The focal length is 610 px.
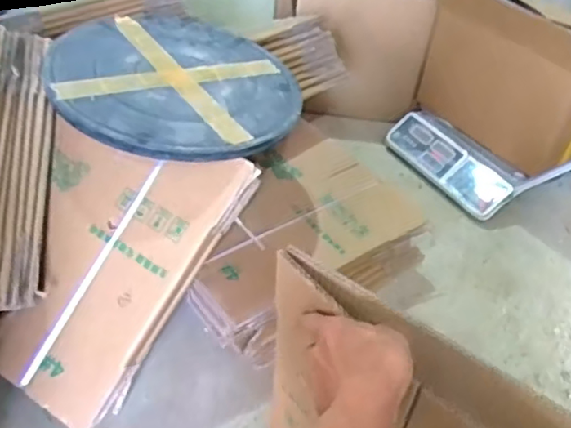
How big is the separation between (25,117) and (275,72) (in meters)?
0.389

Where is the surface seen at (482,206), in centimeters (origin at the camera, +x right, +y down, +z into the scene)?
(42.5, -1.7, 131.5)

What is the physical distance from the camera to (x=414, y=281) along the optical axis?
1249mm

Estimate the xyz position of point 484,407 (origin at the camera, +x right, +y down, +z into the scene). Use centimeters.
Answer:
(16.2, 15.7, 49.4)

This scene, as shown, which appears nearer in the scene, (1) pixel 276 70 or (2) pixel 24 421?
(2) pixel 24 421

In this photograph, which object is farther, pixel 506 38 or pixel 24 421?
pixel 506 38

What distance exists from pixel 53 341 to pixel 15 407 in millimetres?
136

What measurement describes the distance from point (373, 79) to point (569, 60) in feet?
1.554

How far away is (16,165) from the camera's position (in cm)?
82.0

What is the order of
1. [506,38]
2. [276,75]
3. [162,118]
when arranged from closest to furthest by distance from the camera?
[162,118], [276,75], [506,38]

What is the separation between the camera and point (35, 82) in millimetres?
869

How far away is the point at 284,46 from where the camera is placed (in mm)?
1204

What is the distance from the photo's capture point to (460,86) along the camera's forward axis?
1.348 meters

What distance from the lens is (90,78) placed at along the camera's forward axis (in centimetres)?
86.6

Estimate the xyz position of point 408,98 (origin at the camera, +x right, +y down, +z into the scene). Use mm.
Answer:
(307, -288, 1517)

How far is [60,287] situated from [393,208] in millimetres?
618

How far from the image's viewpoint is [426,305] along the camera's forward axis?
124.4 cm

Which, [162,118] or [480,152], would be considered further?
[480,152]

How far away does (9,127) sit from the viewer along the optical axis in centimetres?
81.0

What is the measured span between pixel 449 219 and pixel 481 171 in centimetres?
12.6

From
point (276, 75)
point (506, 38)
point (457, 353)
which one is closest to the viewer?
point (457, 353)

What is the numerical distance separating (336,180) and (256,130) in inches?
14.50

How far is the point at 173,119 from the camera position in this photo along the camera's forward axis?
0.832 metres
